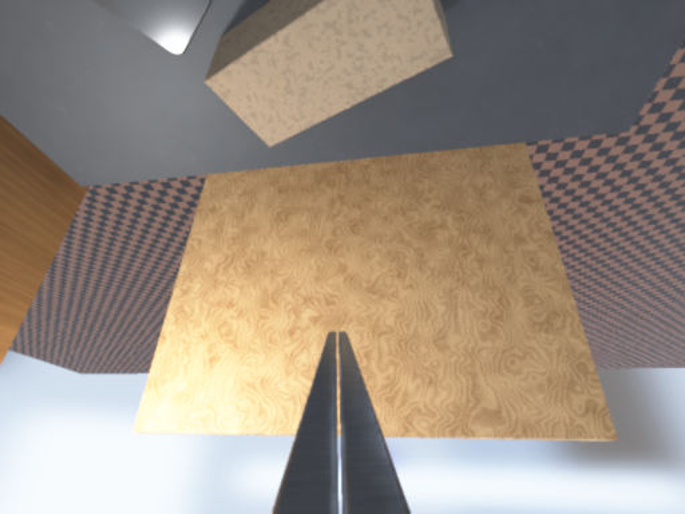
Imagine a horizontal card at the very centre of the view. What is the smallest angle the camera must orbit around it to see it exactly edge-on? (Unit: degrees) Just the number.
31

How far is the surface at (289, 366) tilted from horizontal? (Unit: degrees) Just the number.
90

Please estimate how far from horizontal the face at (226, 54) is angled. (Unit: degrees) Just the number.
90

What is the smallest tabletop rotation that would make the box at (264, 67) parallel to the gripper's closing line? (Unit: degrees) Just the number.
32

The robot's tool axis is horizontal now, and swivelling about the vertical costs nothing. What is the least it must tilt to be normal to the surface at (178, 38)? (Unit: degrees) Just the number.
90

